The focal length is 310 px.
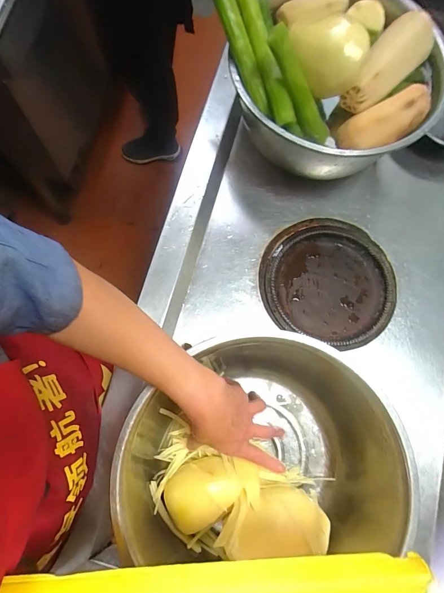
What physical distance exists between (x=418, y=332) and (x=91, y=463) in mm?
538

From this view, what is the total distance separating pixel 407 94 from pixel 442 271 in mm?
284

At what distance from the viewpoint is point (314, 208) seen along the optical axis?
593 millimetres

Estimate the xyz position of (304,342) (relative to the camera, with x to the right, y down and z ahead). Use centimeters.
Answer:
(10.0, 5.8, 38.8)

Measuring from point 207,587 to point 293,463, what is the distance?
0.895ft

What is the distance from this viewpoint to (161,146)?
138.2 centimetres

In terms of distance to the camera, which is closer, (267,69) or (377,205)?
(267,69)

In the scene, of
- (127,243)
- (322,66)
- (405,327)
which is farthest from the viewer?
(127,243)

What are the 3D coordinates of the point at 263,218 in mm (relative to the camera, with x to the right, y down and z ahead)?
(73, -137, 581)

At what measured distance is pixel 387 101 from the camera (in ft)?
1.60

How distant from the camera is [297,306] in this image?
0.55 m

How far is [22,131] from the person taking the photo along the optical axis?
0.83 metres

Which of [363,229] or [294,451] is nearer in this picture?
[294,451]

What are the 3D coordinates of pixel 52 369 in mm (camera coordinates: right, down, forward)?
(-200, 87, 356)

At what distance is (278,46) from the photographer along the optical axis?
44.5cm

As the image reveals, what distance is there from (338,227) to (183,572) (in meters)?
0.55

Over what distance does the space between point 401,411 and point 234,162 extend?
51.1cm

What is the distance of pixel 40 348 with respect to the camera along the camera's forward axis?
13.78 inches

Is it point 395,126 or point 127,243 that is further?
point 127,243

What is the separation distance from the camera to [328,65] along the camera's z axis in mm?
449

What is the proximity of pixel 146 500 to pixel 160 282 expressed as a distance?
0.32 metres

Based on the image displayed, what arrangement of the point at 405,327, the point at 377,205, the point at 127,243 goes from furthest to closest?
the point at 127,243, the point at 377,205, the point at 405,327

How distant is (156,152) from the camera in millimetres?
1399
